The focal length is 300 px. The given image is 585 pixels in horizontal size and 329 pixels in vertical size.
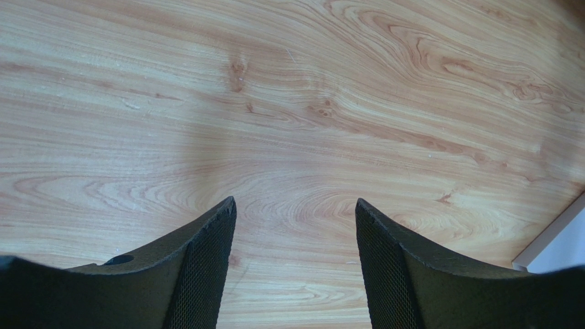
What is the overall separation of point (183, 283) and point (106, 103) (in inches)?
8.13

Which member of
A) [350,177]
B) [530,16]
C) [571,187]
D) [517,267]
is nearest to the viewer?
[350,177]

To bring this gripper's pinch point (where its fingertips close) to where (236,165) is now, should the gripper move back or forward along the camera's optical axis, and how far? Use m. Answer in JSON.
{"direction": "forward", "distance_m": 0.122}

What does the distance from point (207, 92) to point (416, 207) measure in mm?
263

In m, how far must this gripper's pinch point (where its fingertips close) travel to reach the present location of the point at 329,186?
0.161

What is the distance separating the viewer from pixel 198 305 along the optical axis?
9.4 centimetres

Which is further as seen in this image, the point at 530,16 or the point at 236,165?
the point at 530,16

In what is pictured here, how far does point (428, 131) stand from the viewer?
34.5 centimetres

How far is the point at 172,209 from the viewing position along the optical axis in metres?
0.255

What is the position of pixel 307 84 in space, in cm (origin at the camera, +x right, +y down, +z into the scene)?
(1.1, -8.0, 28.7)

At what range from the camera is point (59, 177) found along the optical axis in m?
0.224

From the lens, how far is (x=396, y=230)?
0.103 meters

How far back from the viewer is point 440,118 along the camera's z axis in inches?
13.76

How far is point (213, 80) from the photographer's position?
25.6 centimetres

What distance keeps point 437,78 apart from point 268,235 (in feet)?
0.852

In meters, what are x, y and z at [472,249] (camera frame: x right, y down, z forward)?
(0.233, 0.109, 0.390)

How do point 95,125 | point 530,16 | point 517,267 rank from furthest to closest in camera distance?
point 517,267
point 530,16
point 95,125

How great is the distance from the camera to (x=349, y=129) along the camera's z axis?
1.011ft

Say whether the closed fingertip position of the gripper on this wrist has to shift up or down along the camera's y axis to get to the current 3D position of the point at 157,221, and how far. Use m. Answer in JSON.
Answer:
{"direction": "down", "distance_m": 0.027}

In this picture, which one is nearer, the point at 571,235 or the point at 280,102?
the point at 280,102

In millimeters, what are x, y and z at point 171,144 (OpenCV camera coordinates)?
(-106, -19, 250)

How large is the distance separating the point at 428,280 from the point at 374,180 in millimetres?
263

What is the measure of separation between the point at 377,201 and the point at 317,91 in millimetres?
138

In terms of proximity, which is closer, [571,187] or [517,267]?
[517,267]

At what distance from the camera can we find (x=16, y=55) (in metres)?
0.209

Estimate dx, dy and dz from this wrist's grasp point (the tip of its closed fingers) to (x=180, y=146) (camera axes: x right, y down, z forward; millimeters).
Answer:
(-98, -36, 103)

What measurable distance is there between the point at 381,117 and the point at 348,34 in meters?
0.092
